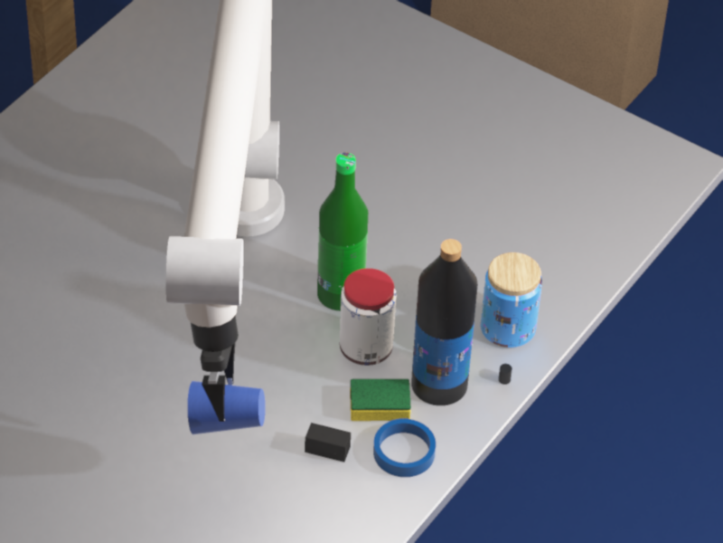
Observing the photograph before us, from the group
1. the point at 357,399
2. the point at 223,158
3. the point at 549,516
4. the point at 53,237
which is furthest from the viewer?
the point at 549,516

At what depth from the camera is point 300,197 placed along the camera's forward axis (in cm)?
401.2

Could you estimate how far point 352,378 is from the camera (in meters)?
3.752

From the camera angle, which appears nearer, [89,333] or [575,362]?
[89,333]

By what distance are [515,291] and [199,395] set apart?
543 mm

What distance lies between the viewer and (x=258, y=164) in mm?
3845

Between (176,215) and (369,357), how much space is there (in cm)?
44.8

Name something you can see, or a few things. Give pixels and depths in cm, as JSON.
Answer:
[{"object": "bottle", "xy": [341, 233], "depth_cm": 371.5}, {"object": "cup", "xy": [237, 409], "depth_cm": 346.9}]

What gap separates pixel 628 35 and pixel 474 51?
38.97 inches

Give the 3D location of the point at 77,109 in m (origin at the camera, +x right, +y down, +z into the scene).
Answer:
(-0.485, -0.275, 4.136)

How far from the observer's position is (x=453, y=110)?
4164 mm

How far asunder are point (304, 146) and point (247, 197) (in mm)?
221

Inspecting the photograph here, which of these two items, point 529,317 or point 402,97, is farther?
point 402,97

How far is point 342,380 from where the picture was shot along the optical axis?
12.301ft

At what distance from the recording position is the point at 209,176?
11.204 feet

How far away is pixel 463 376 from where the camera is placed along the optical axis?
3.690 m

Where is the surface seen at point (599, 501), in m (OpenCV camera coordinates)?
(0.456, 0.440, 4.638)

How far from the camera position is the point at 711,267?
5.061 metres
